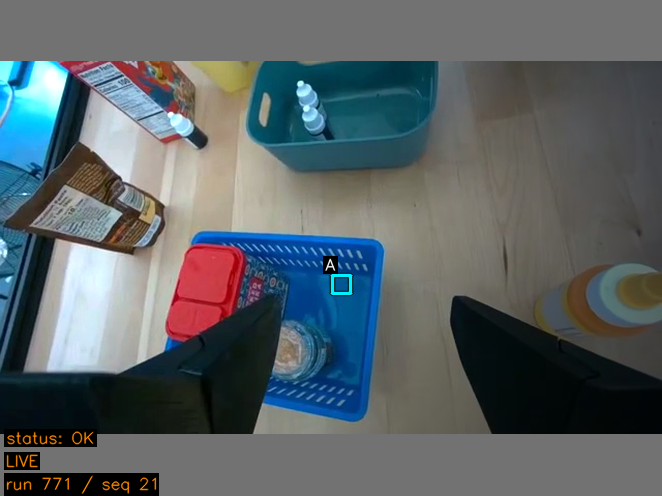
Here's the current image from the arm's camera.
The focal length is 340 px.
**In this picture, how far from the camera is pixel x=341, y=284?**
11.0 in

